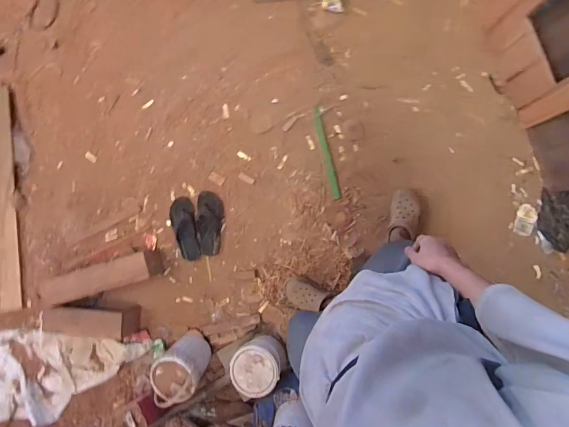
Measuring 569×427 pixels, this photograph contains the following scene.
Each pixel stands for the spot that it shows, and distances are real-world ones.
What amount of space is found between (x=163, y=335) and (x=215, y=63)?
4.007 ft

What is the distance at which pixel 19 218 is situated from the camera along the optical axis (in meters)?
1.733

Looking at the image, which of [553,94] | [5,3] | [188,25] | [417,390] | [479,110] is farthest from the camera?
[5,3]

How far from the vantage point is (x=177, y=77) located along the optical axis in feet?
5.517

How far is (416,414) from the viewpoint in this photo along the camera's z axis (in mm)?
288

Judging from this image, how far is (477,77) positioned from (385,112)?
381 mm

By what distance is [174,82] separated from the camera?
1.684m

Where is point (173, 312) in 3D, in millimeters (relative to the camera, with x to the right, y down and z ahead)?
(-497, 444, 1671)

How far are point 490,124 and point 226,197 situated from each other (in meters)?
1.108

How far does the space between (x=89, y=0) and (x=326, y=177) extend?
1373 mm

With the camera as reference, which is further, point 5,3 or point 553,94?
point 5,3

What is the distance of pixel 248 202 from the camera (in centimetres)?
160.9

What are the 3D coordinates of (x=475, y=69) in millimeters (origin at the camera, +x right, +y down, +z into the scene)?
(775, -581, 1528)

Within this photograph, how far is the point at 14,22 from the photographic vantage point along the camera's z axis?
1843 millimetres

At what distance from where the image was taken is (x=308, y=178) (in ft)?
5.169

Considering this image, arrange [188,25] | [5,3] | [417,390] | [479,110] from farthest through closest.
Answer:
1. [5,3]
2. [188,25]
3. [479,110]
4. [417,390]

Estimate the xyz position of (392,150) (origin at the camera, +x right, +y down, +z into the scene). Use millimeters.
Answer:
(459, -268, 1601)

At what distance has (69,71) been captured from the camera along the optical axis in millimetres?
1754

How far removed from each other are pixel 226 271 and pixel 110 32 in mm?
1230

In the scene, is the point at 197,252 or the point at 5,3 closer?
the point at 197,252

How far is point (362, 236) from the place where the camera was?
1556 millimetres

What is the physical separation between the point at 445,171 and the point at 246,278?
95.5cm

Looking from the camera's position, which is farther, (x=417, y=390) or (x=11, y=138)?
(x=11, y=138)
